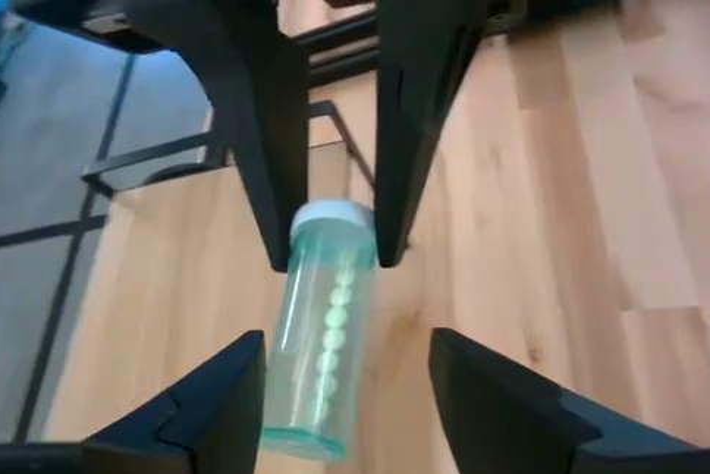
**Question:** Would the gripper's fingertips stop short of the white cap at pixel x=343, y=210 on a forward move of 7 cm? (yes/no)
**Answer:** no

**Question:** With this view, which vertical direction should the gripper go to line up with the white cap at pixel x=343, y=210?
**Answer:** up

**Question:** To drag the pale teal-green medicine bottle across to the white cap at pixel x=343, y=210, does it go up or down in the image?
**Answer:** up

